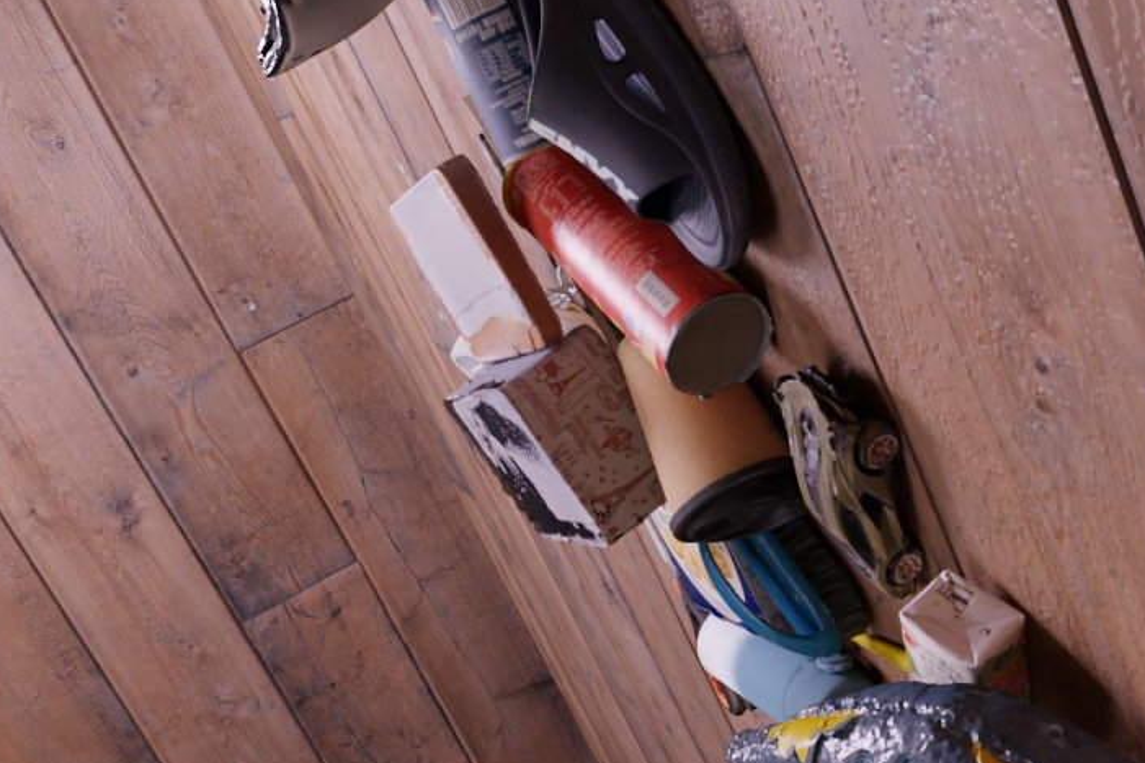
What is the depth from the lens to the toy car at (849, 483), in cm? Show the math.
Edge pixels: (822, 374), (892, 597)
Physical size across the view ≈ 12.5 cm
Apparent size = sqrt((892 - 822)^2 + (597 - 374)^2) = 234 px
Focal length ≈ 1500 px
Distance = focal length * physical size / apparent size = 1500 * 12.5 / 234 = 80.1 cm
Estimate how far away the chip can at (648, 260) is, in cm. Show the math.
Edge pixels: (526, 153), (751, 376)
Physical size across the view ≈ 18.9 cm
Apparent size = sqrt((751 - 526)^2 + (376 - 153)^2) = 317 px
Distance = focal length * physical size / apparent size = 1500 * 18.9 / 317 = 89.4 cm
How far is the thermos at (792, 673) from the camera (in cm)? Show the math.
Edge pixels: (697, 632), (873, 685)
Physical size across the view ≈ 13.3 cm
Apparent size = sqrt((873 - 697)^2 + (685 - 632)^2) = 184 px
Distance = focal length * physical size / apparent size = 1500 * 13.3 / 184 = 108.4 cm
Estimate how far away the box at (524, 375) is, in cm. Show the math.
Edge pixels: (406, 190), (633, 529)
Physical size across the view ≈ 27.5 cm
Apparent size = sqrt((633 - 406)^2 + (529 - 190)^2) = 408 px
Distance = focal length * physical size / apparent size = 1500 * 27.5 / 408 = 101.1 cm
